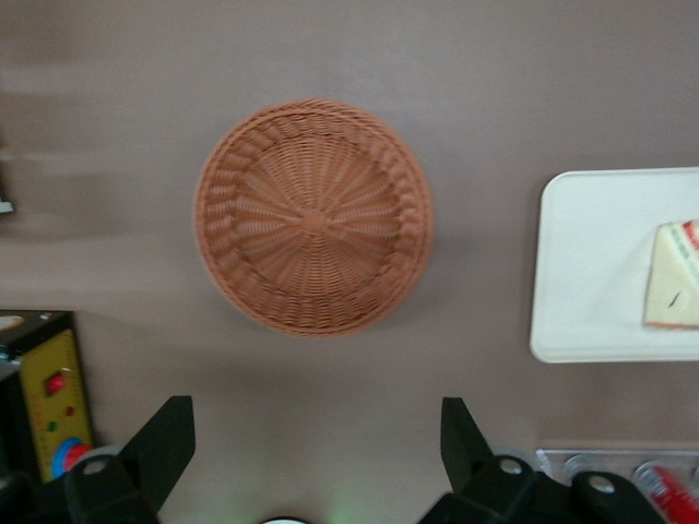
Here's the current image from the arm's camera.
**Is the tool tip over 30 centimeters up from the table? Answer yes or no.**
Yes

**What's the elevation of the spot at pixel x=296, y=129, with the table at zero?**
2.7 centimeters

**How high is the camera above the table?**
56.6 centimeters

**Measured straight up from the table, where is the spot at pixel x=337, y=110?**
5.9 centimeters

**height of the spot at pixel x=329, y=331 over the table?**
5.5 centimeters

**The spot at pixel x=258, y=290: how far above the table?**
2.6 centimeters

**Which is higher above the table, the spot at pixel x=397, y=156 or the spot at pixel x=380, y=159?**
The spot at pixel x=397, y=156

